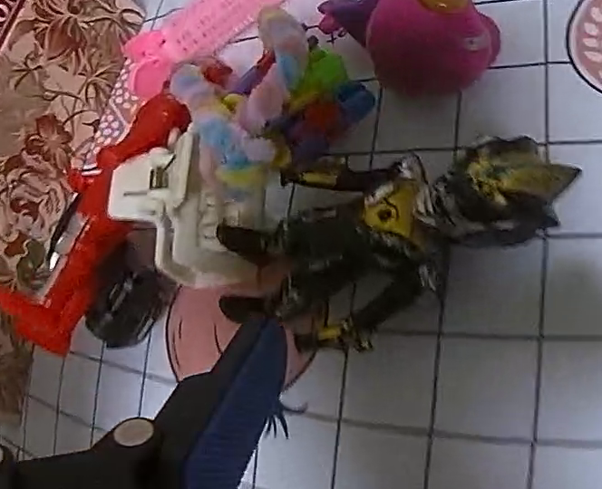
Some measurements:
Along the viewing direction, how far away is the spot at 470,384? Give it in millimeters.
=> 147 millimeters.
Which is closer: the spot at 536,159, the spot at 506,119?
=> The spot at 536,159.
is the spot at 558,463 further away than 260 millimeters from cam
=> No.
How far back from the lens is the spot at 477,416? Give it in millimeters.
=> 144 millimeters.
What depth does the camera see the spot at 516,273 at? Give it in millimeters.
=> 148 millimeters.
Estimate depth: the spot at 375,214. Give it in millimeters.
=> 143 millimeters.
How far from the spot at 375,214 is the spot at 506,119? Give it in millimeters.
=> 57 millimeters.
